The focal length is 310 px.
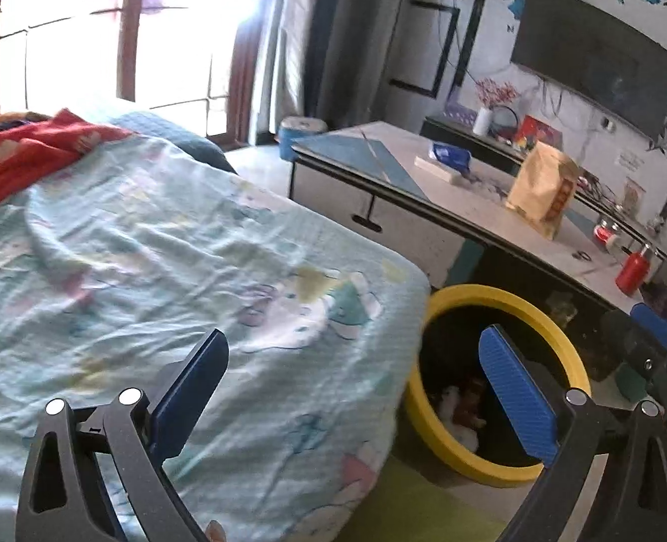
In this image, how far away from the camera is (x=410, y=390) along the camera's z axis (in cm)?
26.1

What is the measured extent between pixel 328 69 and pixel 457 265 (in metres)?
1.808

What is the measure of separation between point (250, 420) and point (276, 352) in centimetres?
5.1

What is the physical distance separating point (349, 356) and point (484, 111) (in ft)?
6.824

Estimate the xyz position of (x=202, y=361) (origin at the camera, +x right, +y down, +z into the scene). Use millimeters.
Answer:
(-40, 28, 86)

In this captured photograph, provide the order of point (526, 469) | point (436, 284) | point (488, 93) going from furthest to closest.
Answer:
point (488, 93), point (436, 284), point (526, 469)

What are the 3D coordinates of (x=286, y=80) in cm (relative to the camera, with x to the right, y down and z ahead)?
(-31.5, -118.8, 166.4)

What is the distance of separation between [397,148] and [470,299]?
852 millimetres

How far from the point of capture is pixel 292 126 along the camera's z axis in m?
1.702

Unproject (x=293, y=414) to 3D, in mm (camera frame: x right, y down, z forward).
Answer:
(-25, 88, 174)

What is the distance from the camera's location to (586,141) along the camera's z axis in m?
1.454

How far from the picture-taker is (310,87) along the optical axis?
180.9 cm

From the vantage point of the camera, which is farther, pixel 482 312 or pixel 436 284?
pixel 436 284

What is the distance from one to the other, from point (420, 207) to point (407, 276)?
0.534m

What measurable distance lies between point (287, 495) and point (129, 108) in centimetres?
131.6

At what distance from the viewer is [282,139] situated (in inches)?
69.29

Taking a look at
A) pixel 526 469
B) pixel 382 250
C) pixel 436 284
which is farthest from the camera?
pixel 436 284

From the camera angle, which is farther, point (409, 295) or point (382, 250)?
point (382, 250)

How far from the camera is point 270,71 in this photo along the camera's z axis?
1.631 metres

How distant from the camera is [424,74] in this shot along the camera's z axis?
1962 millimetres

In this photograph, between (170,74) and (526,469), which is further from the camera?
(170,74)

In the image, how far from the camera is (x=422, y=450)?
0.830ft

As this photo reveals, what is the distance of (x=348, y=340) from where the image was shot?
229mm
